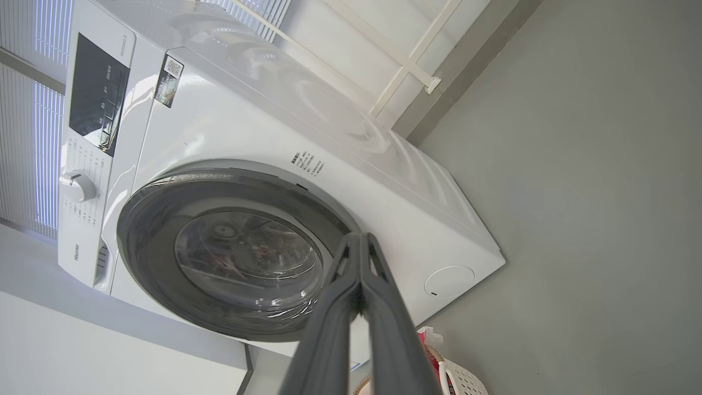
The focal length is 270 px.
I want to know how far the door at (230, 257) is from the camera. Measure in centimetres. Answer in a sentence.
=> The door at (230, 257) sits 54.9cm from the camera.
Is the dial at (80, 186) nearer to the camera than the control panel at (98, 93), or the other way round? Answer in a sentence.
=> Of the control panel at (98, 93) and the dial at (80, 186), the one in front from the camera's view is the control panel.
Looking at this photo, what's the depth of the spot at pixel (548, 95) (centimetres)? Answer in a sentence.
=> The distance between the lens and the spot at pixel (548, 95) is 64.4cm.
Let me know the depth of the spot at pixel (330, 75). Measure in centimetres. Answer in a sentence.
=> The spot at pixel (330, 75) is at a depth of 109.6cm.
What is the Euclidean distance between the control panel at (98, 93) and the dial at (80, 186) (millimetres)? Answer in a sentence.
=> Between the control panel at (98, 93) and the dial at (80, 186), the distance is 170mm.
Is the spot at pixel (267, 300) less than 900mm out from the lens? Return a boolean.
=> True
